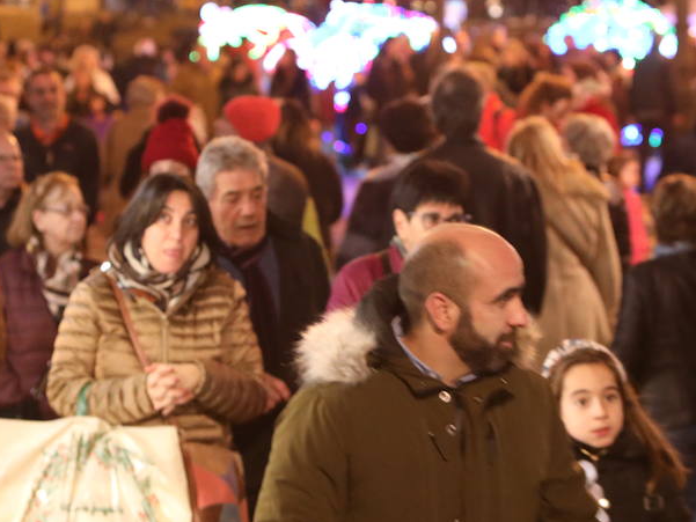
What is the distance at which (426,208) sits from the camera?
7.48 metres

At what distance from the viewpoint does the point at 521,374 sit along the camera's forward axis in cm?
483

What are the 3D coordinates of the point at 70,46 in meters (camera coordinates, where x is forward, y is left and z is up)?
(50.14, 5.31, 4.10)

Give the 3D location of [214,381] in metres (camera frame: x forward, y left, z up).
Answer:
(7.14, 0.36, -0.33)

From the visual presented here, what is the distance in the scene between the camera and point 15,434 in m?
7.13

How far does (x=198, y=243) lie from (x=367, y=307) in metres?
2.53

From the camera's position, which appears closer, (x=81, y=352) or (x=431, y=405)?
(x=431, y=405)

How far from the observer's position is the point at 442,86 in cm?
1017

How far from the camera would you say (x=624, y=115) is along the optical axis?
2466 cm

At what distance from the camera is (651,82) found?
23341 millimetres

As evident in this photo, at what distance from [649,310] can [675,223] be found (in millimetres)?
318

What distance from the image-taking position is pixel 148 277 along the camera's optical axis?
7168 mm

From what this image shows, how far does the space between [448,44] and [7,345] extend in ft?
79.4

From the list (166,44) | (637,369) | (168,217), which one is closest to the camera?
(168,217)

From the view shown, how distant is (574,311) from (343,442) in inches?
237

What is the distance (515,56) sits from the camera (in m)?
27.1

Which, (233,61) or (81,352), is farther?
(233,61)

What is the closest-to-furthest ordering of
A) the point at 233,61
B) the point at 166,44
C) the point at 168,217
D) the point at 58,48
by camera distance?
the point at 168,217 < the point at 233,61 < the point at 58,48 < the point at 166,44

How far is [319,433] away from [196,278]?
2.62 m

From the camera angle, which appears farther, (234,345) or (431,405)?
(234,345)

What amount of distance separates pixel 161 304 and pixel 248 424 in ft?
2.77

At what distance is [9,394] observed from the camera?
9604 mm

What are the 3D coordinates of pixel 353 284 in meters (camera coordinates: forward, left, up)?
(7.62, -0.02, -0.07)
